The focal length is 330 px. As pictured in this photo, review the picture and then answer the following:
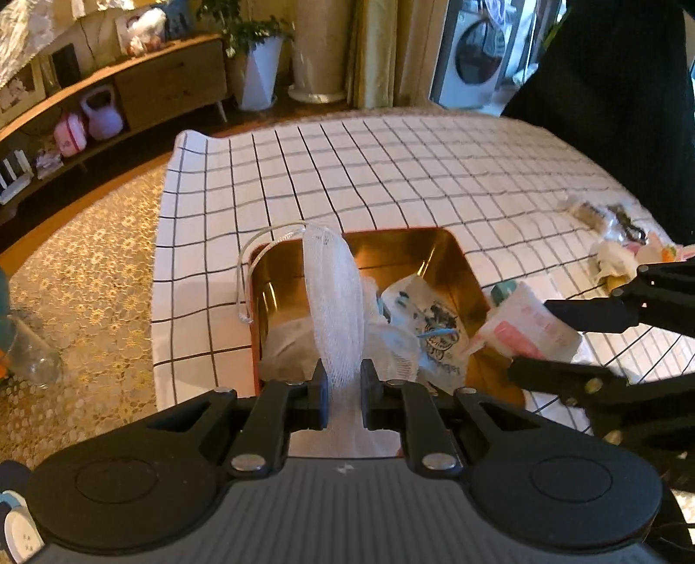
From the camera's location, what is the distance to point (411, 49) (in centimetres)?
126.3

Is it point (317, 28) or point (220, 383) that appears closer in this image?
point (220, 383)

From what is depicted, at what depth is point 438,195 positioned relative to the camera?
1.331 ft

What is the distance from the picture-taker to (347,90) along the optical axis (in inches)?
58.33

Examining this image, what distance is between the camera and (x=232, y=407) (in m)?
0.085

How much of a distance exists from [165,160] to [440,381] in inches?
56.24

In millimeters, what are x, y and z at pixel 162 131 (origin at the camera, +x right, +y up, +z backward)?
(-911, 791, -1301)

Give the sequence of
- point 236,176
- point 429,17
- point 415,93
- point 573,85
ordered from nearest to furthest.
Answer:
point 236,176 < point 573,85 < point 429,17 < point 415,93

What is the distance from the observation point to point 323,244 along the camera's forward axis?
0.461 ft

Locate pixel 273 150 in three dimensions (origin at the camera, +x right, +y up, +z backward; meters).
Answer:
(-0.105, 0.207, -0.443)

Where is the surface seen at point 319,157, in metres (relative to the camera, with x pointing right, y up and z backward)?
(-0.036, 0.189, -0.437)

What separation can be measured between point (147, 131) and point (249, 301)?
163.6 centimetres

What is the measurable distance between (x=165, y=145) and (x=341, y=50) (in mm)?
979

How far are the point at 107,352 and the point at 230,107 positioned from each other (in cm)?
159.9

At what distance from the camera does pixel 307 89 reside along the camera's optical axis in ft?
4.930

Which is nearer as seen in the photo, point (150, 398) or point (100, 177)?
point (150, 398)

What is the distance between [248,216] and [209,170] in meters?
0.126

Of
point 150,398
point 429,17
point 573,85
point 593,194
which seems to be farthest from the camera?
point 429,17

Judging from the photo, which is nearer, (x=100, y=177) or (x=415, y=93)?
(x=100, y=177)

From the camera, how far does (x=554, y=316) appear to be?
148mm

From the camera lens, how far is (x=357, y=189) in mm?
399

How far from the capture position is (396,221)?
36.9 cm

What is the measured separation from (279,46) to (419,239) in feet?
5.144
